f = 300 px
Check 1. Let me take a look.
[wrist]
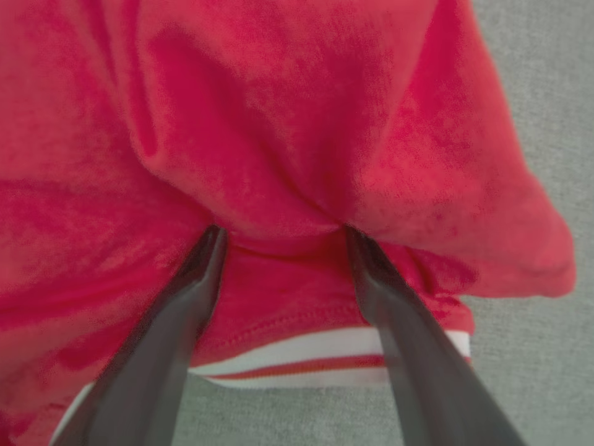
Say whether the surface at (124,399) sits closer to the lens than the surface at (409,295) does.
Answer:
yes
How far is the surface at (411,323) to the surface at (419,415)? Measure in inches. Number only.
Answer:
0.7
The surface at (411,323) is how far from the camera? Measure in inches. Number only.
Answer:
2.9
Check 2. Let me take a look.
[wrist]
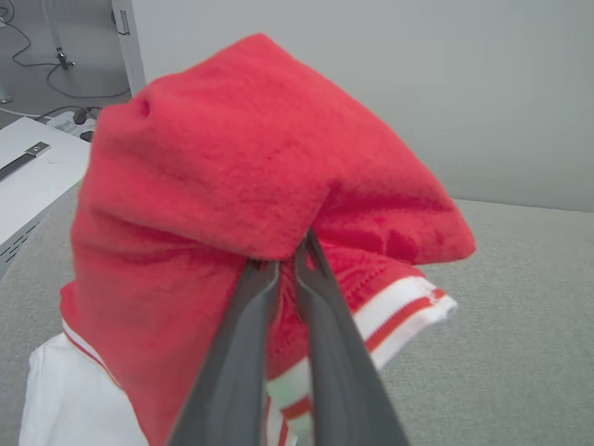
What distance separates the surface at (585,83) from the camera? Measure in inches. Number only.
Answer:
17.9
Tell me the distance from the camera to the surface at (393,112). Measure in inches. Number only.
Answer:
19.5
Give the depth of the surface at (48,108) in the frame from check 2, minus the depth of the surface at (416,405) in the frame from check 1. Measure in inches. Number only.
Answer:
30.0
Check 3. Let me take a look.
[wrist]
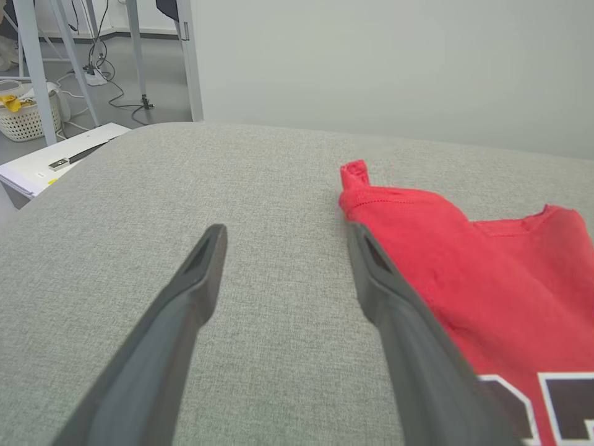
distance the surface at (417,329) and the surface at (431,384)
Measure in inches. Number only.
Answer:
0.5
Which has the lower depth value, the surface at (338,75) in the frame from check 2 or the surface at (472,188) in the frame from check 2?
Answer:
surface at (338,75) in the frame from check 2
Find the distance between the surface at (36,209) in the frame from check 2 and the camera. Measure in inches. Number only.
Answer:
18.2
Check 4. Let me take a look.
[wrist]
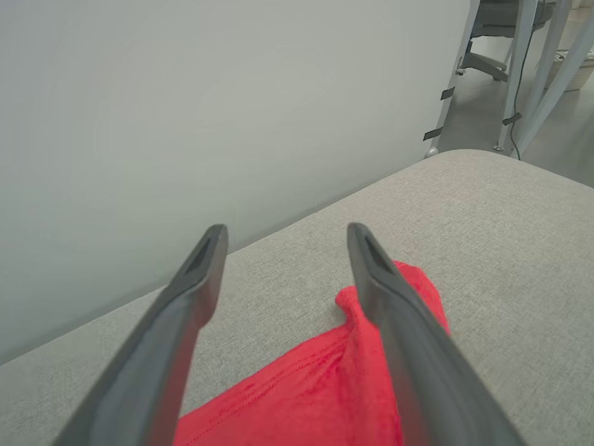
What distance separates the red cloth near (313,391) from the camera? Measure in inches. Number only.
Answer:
7.6
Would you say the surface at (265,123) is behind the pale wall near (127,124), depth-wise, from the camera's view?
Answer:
yes
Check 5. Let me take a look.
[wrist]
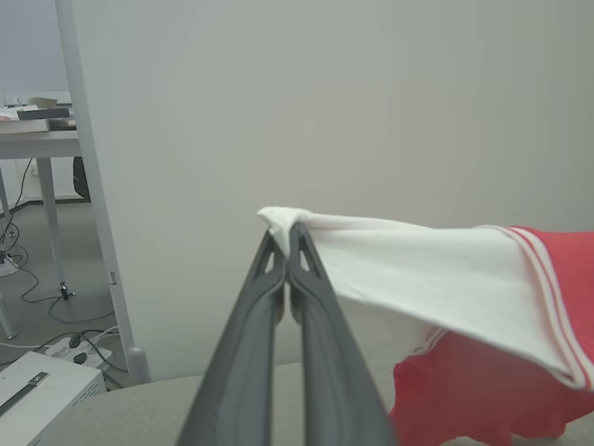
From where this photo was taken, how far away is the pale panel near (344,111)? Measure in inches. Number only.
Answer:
21.9
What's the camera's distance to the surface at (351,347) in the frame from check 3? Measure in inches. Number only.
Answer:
7.3
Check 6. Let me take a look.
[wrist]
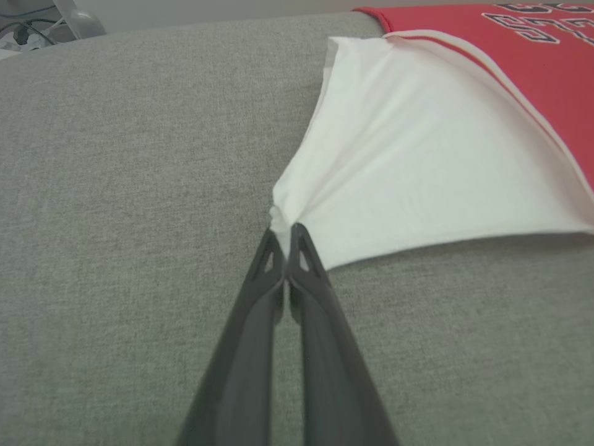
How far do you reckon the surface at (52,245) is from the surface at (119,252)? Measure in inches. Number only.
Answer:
1.1
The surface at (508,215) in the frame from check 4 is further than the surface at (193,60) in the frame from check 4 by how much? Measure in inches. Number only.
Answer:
1.9
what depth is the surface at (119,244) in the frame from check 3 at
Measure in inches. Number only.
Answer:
8.9
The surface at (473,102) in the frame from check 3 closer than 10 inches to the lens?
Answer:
no
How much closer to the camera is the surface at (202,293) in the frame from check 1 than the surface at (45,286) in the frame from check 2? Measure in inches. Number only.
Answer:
6.2
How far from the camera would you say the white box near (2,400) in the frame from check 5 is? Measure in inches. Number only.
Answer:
23.3
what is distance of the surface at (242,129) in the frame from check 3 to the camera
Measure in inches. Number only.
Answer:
16.3
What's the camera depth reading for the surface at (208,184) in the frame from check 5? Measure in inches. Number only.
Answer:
22.2
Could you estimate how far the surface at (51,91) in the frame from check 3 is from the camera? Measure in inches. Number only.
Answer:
38.6
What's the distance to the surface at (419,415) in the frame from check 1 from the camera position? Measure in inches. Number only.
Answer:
2.4
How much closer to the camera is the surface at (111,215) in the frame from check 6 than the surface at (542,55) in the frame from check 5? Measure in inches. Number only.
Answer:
18.1
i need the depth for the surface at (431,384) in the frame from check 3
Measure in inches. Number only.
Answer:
2.4
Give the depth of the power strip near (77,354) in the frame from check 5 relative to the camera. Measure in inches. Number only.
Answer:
34.7
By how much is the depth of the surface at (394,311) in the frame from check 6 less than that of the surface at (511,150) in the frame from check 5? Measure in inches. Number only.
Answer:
20.7
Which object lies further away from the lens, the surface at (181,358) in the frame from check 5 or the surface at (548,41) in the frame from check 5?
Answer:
surface at (181,358) in the frame from check 5
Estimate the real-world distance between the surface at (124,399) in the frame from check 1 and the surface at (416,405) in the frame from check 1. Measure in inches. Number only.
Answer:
2.2
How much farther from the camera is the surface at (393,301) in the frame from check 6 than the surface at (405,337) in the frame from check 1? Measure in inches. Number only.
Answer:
1.7
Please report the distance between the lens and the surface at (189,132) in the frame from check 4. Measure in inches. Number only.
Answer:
13.5
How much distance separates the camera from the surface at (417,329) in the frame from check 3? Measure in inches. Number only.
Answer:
2.8
